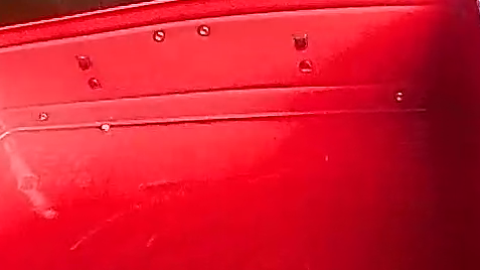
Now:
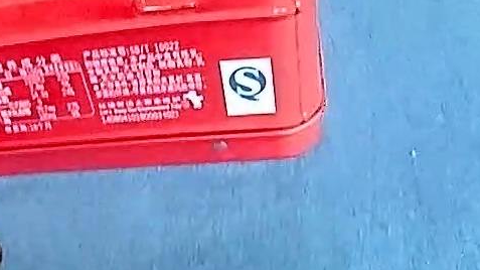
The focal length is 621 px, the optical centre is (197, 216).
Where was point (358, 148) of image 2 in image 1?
out of view
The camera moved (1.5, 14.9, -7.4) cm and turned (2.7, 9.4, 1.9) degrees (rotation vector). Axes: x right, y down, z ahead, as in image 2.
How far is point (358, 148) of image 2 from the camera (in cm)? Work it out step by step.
Same point in image 1: out of view, so can't triangulate
Depth by eye ≈ 20.1 cm
